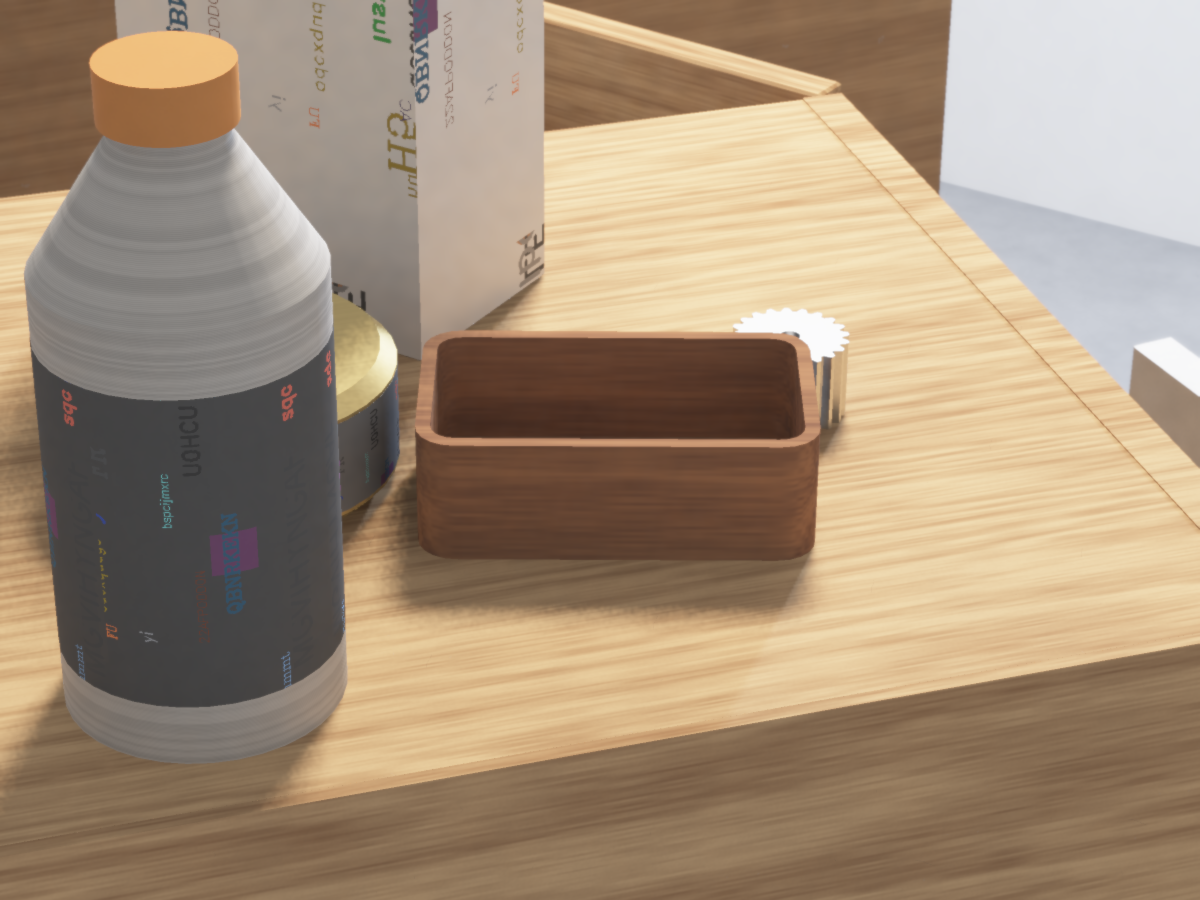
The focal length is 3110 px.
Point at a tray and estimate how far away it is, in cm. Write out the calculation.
Position in the image: (617, 476)
Edge pixels: (415, 444), (819, 446)
Size in pixels = sqrt((819 - 415)^2 + (446 - 444)^2) = 404 px
Actual size ≈ 9.7 cm
Distance = focal length * actual size / size in pixels = 3110 * 9.7 / 404 = 74.7 cm
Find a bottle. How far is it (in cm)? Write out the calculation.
Position in the image: (187, 423)
Edge pixels: (165, 31), (201, 762)
Size in pixels = sqrt((201 - 165)^2 + (762 - 31)^2) = 732 px
Actual size ≈ 16.0 cm
Distance = focal length * actual size / size in pixels = 3110 * 16.0 / 732 = 68.0 cm
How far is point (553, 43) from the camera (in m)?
1.059
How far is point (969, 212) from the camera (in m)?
3.864
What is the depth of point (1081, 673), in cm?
71.9
